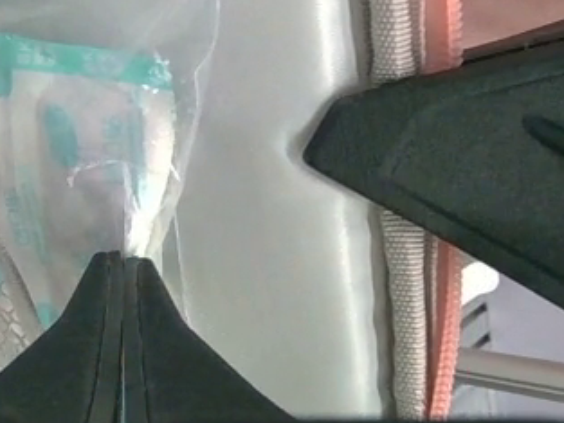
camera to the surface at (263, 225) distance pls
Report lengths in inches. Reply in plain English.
In camera coordinates, the surface at (263, 225) has a depth of 6 inches.
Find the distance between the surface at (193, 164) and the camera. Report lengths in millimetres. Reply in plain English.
In camera coordinates, the surface at (193, 164) has a depth of 145 millimetres.
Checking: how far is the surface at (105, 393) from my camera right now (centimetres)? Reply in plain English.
The depth of the surface at (105, 393) is 8 centimetres.
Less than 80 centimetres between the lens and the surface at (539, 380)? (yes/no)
yes
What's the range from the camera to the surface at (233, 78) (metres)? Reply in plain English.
The surface at (233, 78) has a depth from the camera of 0.14 metres.
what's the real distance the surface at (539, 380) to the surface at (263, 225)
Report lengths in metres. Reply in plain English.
The actual distance between the surface at (539, 380) and the surface at (263, 225) is close to 0.41 metres.
